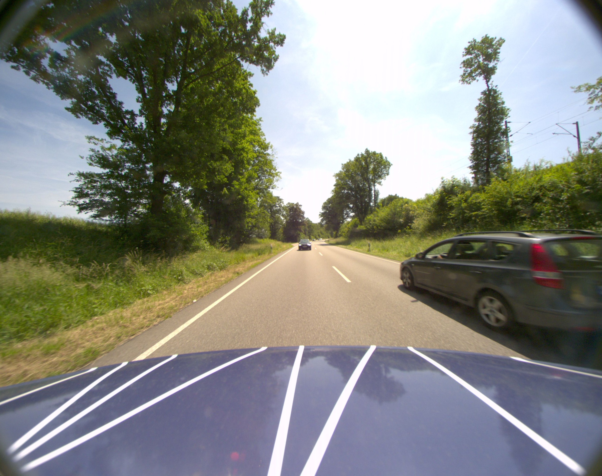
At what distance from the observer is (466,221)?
17.2m

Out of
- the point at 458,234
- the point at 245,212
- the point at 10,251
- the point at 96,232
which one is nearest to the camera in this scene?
the point at 10,251

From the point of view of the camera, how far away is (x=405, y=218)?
28017 mm

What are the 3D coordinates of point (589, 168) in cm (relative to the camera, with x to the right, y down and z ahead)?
(1270, -318, 935)

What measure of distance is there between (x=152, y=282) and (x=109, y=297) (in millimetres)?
1315

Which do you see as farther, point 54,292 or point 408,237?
point 408,237

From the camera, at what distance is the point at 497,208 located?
47.1 feet

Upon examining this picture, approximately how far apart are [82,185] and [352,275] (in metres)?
15.4

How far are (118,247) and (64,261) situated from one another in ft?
13.1

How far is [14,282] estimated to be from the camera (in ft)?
12.5

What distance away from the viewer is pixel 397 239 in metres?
25.5

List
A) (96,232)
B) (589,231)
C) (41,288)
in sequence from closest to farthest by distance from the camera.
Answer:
(41,288) → (589,231) → (96,232)

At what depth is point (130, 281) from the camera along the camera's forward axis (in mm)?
7011

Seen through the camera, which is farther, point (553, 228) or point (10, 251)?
point (553, 228)

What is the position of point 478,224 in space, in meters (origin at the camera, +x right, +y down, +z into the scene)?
(13.27, -1.22, 15.94)

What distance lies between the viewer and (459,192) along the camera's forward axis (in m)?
18.8

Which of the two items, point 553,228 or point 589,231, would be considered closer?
point 589,231

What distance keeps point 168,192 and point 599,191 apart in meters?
20.1

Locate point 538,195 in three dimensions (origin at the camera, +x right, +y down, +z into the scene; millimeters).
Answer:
(14710, -2788, 13146)

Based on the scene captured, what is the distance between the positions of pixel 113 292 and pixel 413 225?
29.2 metres

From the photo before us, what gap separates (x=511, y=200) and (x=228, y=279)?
58.7 ft

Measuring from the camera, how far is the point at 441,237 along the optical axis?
54.7ft

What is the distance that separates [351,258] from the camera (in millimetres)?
16697
